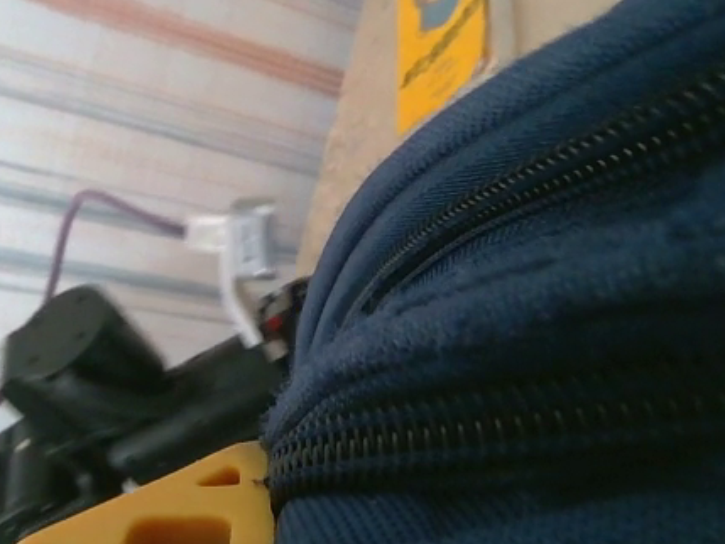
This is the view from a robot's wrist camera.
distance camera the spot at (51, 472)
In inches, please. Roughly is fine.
Approximately 14 in.
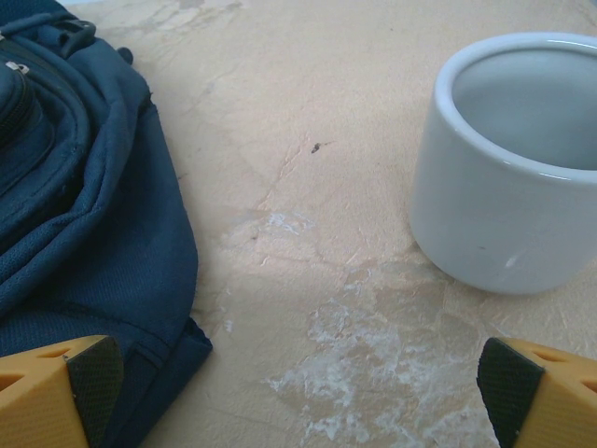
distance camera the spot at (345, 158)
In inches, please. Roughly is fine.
Approximately 8 in.
